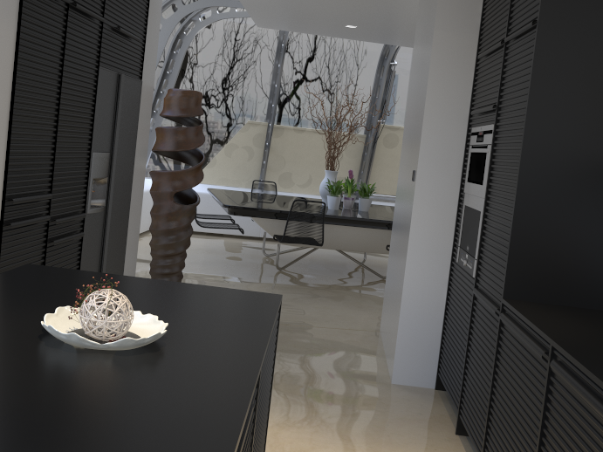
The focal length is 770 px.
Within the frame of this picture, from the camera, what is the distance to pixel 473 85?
4778 millimetres

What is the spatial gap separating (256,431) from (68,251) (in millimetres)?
2770

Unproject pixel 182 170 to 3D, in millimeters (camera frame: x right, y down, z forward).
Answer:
(-1038, -484, 6712)

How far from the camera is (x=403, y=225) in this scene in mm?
5368

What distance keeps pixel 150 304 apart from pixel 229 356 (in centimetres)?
60

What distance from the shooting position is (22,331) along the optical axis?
205 cm

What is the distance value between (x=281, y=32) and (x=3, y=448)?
10.0 meters

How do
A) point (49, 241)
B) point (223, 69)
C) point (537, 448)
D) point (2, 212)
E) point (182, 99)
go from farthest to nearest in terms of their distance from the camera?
point (223, 69)
point (182, 99)
point (49, 241)
point (2, 212)
point (537, 448)

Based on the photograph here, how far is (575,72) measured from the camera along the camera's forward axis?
3384 mm

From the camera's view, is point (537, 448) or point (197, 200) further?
point (197, 200)

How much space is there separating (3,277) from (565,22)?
2526 millimetres

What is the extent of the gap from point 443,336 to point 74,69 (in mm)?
2764

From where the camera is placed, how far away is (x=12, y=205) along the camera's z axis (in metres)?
3.82

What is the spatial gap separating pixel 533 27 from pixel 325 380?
8.18 feet

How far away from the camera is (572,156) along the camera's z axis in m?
3.42

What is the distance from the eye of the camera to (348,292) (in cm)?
803

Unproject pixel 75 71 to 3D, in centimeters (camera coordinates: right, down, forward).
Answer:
(-133, -91, 446)

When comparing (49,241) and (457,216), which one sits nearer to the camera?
(49,241)

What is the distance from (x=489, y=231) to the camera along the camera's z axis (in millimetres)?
3950

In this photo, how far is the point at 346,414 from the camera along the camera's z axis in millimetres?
4293

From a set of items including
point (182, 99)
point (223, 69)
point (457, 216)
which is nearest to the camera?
point (457, 216)

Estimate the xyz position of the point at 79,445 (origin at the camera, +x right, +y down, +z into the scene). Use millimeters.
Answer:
(-392, 388, 1371)
